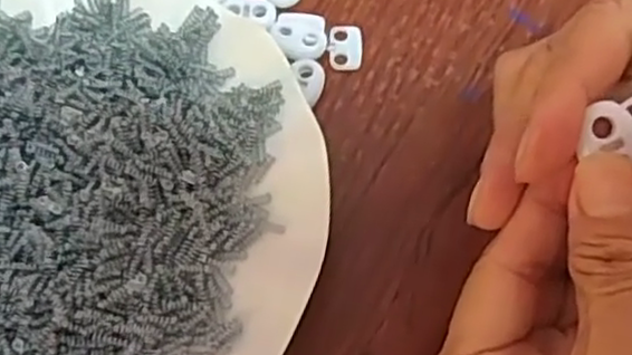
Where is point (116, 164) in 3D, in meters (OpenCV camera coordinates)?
(-0.069, -0.004, 0.265)

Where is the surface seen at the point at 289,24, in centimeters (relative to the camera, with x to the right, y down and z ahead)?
(-1.0, -5.9, 30.0)

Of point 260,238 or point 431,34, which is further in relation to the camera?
point 431,34

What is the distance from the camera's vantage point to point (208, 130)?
0.27 meters

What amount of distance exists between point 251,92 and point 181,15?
0.04m

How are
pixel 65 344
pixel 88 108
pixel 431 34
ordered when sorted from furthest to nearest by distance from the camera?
1. pixel 431 34
2. pixel 88 108
3. pixel 65 344

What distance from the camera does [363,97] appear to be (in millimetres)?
294

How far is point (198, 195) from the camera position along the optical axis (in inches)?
10.38

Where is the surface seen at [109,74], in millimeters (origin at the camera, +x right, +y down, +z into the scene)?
(-74, -37, 279)

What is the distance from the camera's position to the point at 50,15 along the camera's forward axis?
0.945ft

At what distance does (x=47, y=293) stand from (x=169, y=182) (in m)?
0.06

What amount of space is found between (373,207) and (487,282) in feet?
0.27

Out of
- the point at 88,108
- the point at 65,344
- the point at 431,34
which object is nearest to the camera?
the point at 65,344

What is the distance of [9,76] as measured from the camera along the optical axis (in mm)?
277

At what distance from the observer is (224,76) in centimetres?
27.5

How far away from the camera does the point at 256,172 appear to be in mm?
264

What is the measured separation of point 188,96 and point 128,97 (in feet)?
0.07

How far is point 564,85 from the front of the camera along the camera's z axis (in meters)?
0.19

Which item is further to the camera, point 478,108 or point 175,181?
point 478,108

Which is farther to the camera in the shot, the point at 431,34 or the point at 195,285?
the point at 431,34

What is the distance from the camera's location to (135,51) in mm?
281

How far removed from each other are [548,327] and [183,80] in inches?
5.91

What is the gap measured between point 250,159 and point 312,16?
6.9cm
